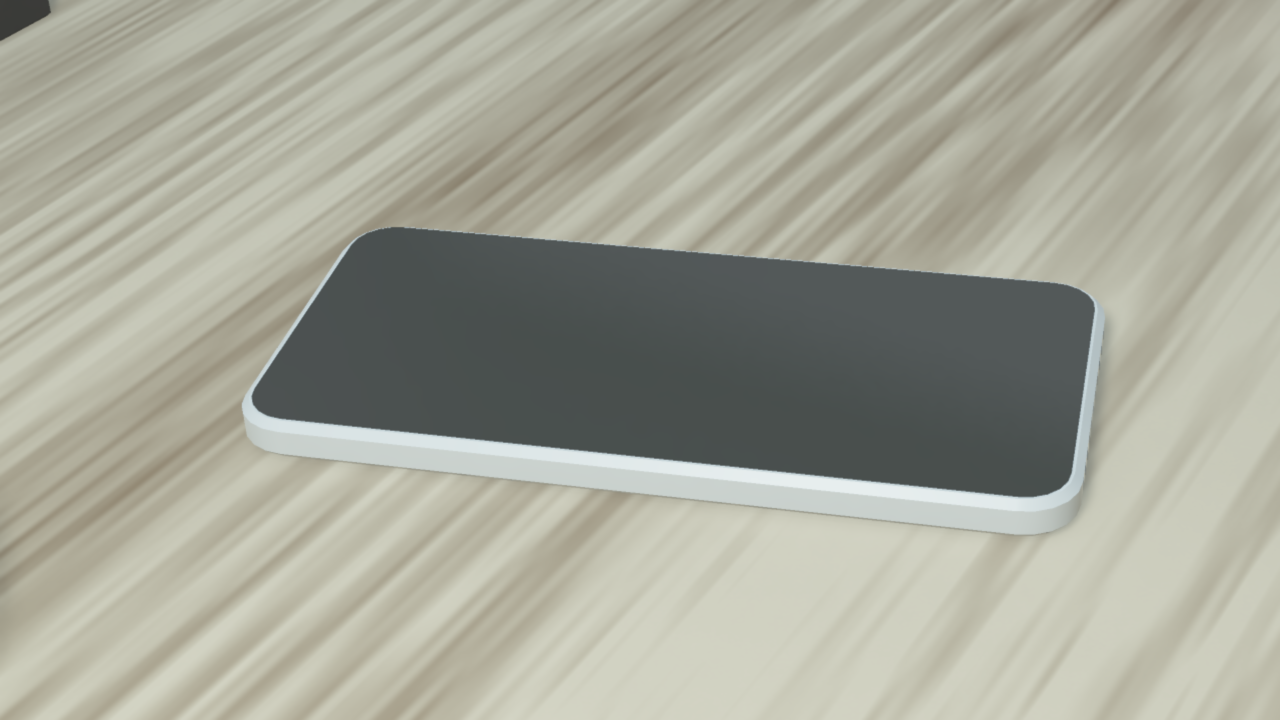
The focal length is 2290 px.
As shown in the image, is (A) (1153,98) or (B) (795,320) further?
(A) (1153,98)

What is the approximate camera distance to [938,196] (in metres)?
0.498

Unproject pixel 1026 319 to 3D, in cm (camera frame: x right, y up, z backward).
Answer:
(7.4, 0.8, -44.0)

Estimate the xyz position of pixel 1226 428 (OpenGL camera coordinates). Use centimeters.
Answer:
(10.8, -1.3, -42.1)

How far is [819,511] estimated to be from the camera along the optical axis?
402 millimetres

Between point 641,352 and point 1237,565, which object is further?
point 641,352

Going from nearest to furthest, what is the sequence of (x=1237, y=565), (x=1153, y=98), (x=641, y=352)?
(x=1237, y=565) → (x=641, y=352) → (x=1153, y=98)

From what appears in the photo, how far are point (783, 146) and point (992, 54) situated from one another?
0.068 metres

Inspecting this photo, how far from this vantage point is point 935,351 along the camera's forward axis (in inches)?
17.01

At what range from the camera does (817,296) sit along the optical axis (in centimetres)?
45.0

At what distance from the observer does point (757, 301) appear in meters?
0.450

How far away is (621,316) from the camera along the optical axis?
0.447 m

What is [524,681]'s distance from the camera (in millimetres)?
371

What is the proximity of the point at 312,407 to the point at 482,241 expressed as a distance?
6.6cm

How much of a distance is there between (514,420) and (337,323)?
0.051 meters

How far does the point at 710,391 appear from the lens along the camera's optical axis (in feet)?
1.391

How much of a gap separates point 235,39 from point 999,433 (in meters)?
0.259

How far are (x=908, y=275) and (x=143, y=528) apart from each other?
0.157 metres

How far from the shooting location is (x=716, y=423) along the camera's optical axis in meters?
0.415

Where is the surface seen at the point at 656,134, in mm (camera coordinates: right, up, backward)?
(4, 52, -528)

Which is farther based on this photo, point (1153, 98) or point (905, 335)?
point (1153, 98)

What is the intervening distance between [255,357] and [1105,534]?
0.561 ft

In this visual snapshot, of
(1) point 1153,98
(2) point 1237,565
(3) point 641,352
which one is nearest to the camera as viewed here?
(2) point 1237,565
